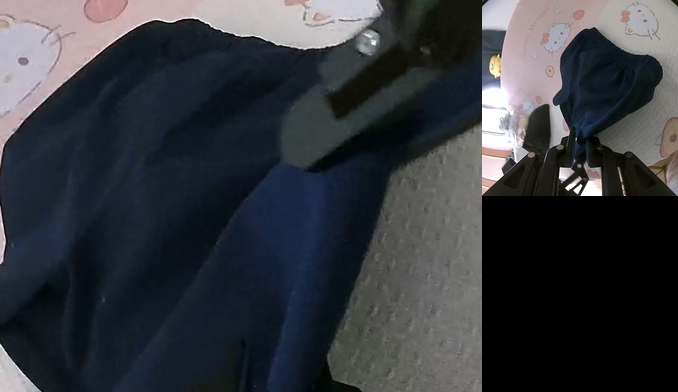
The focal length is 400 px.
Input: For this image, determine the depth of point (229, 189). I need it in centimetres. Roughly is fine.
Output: 20
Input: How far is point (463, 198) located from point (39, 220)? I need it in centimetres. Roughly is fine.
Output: 28
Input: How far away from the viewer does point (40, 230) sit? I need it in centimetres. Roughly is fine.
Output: 26
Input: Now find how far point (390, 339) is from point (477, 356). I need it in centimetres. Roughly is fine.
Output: 4
